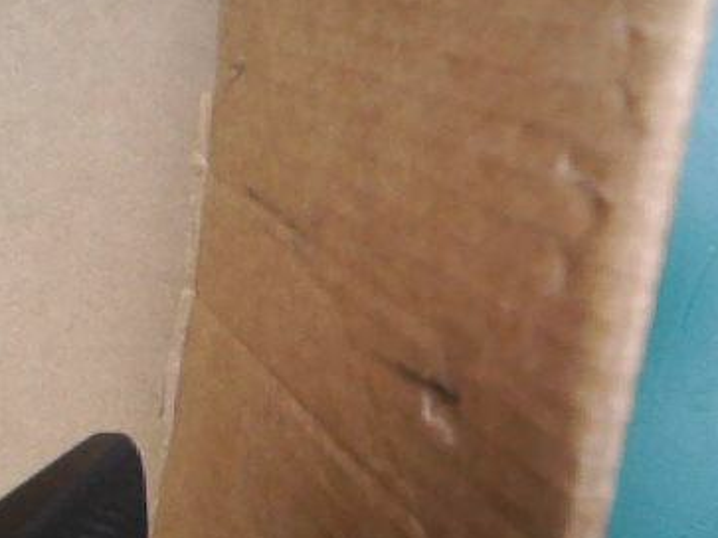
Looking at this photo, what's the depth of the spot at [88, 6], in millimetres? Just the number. 187
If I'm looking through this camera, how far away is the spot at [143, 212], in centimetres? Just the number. 19.4
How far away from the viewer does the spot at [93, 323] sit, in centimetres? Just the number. 20.1
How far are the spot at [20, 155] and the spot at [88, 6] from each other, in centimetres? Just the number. 3.2
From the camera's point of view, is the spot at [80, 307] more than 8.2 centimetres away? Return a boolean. True
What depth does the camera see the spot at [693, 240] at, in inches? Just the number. 7.0
